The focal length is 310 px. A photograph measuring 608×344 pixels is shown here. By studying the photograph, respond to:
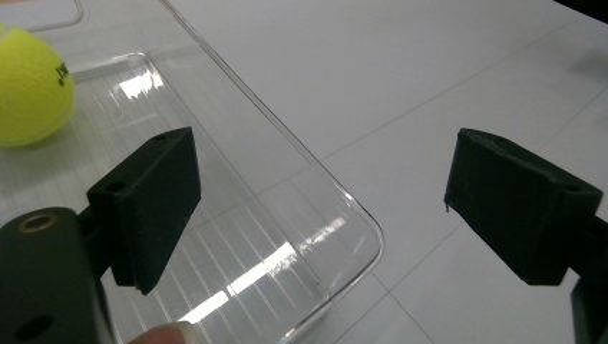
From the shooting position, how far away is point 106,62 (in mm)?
249

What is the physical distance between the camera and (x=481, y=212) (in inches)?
3.31

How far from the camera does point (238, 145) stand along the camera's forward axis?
21.2cm

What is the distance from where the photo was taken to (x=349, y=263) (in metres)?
0.173

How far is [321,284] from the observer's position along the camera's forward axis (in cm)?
16.3

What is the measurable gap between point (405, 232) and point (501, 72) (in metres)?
0.252

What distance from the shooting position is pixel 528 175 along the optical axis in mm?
70

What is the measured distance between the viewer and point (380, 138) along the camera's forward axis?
0.239 metres

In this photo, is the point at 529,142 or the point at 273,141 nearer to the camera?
the point at 273,141

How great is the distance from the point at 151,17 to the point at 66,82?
0.160 meters

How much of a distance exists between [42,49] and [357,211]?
19.9 cm

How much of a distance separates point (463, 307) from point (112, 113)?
0.252m

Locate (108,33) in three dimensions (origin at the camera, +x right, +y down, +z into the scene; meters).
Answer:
(-0.174, -0.124, 0.276)

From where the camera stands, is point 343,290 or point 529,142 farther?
point 529,142

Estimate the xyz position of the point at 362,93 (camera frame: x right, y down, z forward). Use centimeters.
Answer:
(5.2, -6.7, 26.9)

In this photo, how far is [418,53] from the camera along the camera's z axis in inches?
12.91

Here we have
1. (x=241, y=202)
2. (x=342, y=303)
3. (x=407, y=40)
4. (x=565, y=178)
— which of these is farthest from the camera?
(x=407, y=40)

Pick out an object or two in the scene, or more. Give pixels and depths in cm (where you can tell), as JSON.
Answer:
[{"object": "yellow tennis ball", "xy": [29, 89], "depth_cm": 15.6}, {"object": "clear plastic tray", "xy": [237, 237]}]
